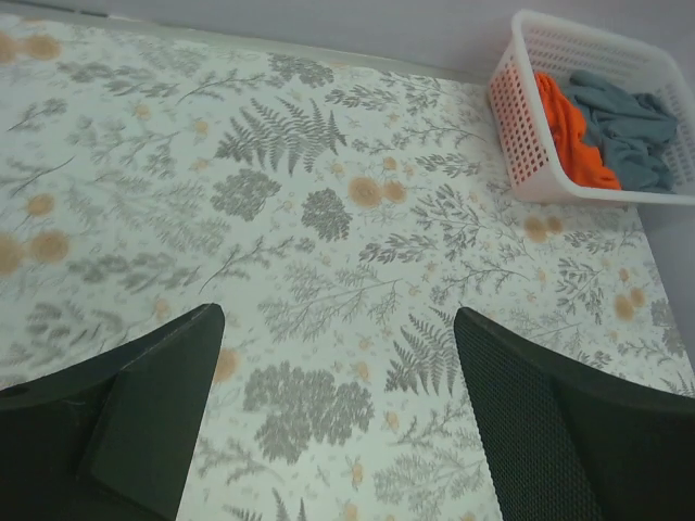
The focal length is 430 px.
depth of the spot at pixel [655, 357]
I need it in m. Answer in a sentence.
Answer:
The depth of the spot at pixel [655, 357] is 0.61 metres.
How much extra distance from the camera does the spot at pixel [61, 206] have compared with the spot at pixel [497, 450]? I need it in m. Answer in a sentence.
Answer:
The camera's distance to the spot at pixel [61, 206] is greater than its distance to the spot at pixel [497, 450] by 0.26 metres.
Answer this for the image: the spot at pixel [672, 351] closer to the camera than the spot at pixel [124, 495]?
Answer:
Nope
Depth reading at the spot at pixel [569, 469]? I need it in m. Answer in a sentence.
Answer:
The estimated depth of the spot at pixel [569, 469] from the camera is 0.07 metres.
